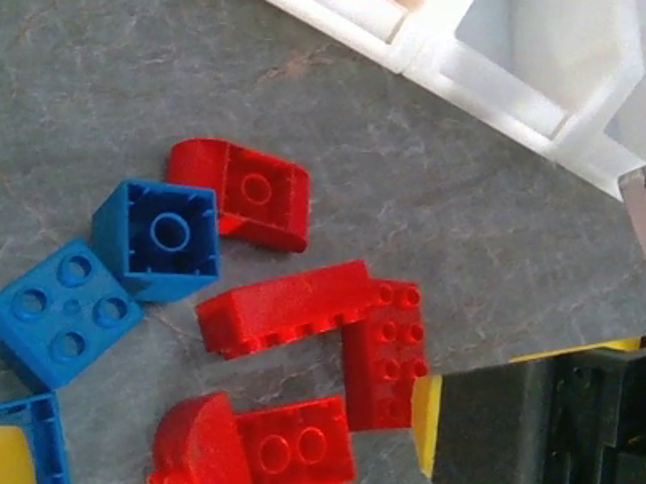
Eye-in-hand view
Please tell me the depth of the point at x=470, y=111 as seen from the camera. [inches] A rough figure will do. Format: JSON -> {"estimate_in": 13}
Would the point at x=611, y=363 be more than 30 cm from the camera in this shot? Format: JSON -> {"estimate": false}
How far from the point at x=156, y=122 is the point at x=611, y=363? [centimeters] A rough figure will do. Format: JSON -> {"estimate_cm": 19}
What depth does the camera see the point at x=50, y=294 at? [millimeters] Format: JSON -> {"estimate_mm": 178}
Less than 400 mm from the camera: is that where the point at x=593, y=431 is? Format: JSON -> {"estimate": true}
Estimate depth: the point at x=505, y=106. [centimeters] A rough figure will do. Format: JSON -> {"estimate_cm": 34}
